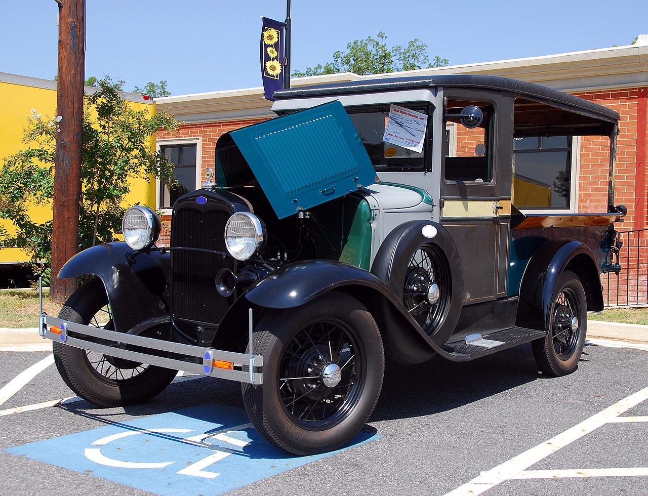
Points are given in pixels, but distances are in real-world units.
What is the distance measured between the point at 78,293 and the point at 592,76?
31.3ft

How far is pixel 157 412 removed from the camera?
4.65m

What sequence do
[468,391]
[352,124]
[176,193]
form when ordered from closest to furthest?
[352,124]
[468,391]
[176,193]

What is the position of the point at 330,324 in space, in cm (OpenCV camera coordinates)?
(4, 45, 390)

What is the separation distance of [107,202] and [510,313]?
23.1 feet

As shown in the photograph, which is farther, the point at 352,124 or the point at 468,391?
the point at 468,391

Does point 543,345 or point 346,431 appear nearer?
point 346,431

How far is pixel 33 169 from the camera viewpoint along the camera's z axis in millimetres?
10094

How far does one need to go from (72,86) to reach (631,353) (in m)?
7.52

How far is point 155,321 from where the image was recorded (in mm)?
4539

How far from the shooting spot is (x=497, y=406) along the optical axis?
4.91 m

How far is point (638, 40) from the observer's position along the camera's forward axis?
11.8 metres

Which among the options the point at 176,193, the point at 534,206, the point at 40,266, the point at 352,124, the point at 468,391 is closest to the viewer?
the point at 352,124

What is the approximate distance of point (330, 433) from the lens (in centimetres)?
381

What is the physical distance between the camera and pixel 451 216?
16.1ft

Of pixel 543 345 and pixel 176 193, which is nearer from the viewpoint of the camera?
pixel 543 345

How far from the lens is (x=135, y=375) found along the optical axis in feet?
17.1

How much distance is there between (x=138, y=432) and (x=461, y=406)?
2278mm

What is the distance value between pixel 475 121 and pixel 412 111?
50cm

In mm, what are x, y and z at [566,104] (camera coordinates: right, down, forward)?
(2106, -1245, 5828)

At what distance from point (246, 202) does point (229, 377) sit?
1.16 metres

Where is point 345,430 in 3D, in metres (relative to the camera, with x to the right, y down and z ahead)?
(0.12, 1.05, 3.87)

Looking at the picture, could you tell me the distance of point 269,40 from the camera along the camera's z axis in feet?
41.5
